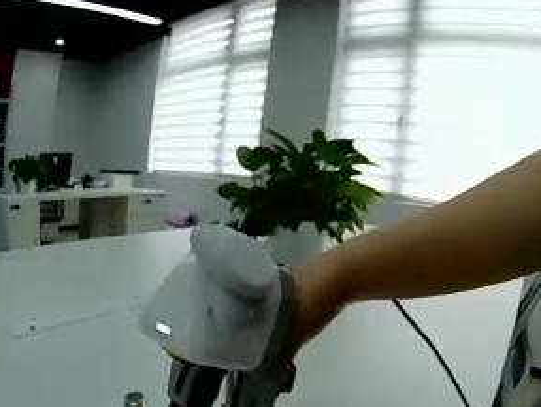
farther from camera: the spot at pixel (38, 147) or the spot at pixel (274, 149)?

the spot at pixel (38, 147)

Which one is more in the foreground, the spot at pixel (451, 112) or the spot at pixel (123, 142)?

the spot at pixel (451, 112)

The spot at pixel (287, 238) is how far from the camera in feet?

approximately 3.3 feet

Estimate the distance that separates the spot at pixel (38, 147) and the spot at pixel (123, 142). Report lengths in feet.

approximately 3.2 feet

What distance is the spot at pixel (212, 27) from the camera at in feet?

approximately 11.5 feet

